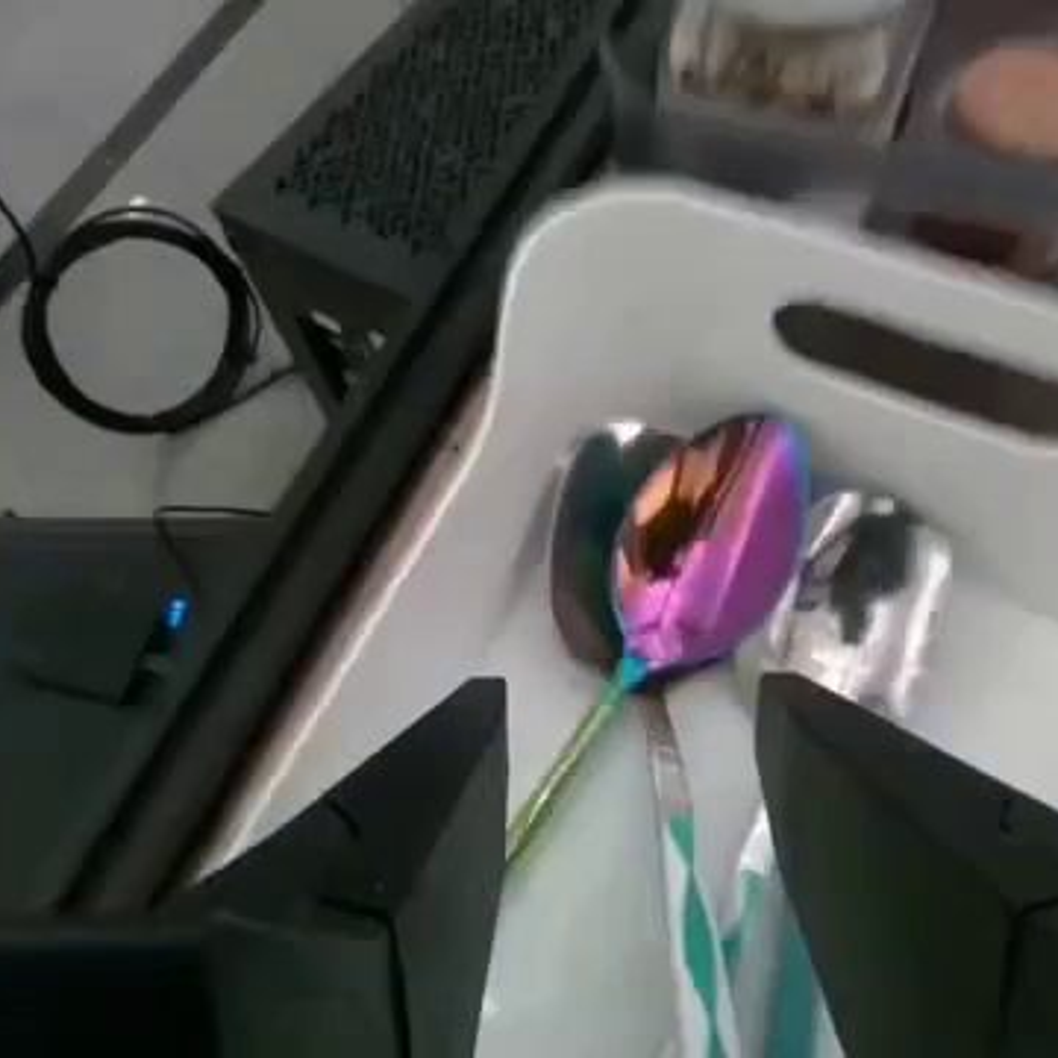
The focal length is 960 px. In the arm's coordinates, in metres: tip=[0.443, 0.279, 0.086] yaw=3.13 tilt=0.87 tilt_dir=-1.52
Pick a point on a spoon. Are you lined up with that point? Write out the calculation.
Spoon: at (624, 451)
Spot straight below the gripper: (627, 862)
Gap right in the image ≈ 0.003 m
Gap up in the image ≈ 0.080 m
Image right, in the arm's axes = (cos(yaw), sin(yaw)) = (cos(3.13), sin(3.13)) = (-1.000, 0.012)
Image up, in the arm's axes = (-sin(yaw), cos(yaw)) = (-0.012, -1.000)
Move = gap right × image right + gap up × image up = 0.003 × (-1.000, 0.012) + 0.080 × (-0.012, -1.000) = (-0.004, -0.080) m
Goal = tip + move = (0.443, 0.279) + (-0.004, -0.080) = (0.439, 0.199) m
Distance to move = √((-0.004)² + (-0.080)²) = 0.080 m
Lined up (within 0.02 m)? 0.080 ≥ 0.02, so no
